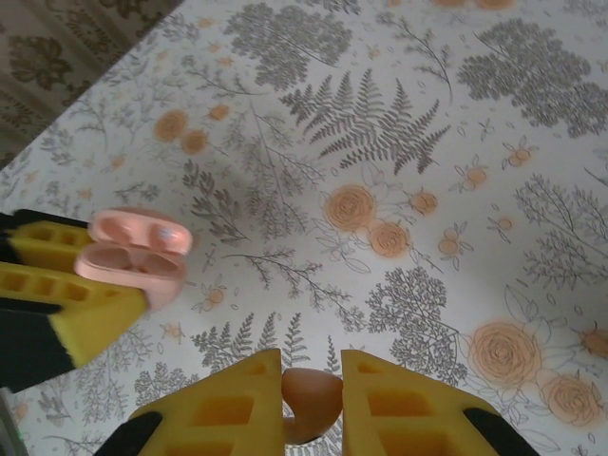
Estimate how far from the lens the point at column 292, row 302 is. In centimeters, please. 28.3 cm
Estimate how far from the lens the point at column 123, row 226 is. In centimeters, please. 18.3 cm
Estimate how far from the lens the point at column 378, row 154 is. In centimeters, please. 31.0 cm
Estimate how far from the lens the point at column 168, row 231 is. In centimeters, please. 19.1 cm
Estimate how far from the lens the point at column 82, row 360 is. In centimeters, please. 16.4 cm
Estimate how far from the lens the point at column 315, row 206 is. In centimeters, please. 30.7 cm
